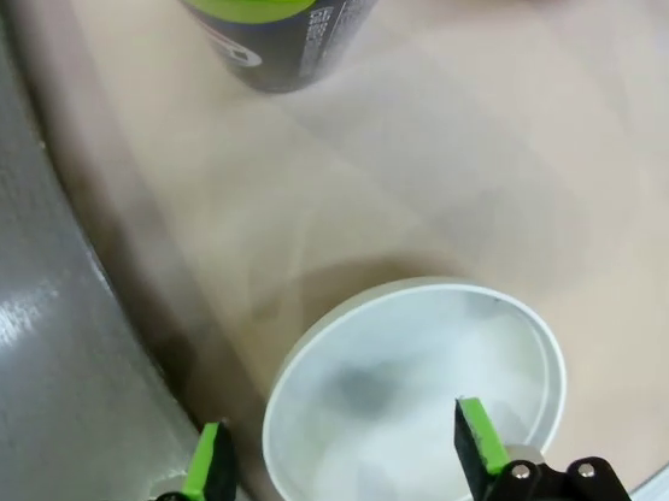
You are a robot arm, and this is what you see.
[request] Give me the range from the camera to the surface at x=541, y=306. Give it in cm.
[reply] 21
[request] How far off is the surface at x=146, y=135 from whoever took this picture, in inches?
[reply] 6
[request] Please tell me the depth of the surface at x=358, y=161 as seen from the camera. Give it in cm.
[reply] 17
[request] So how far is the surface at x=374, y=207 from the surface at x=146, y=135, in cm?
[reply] 9
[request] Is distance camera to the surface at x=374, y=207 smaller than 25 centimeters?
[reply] Yes
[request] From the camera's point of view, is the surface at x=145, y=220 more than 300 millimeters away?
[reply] No
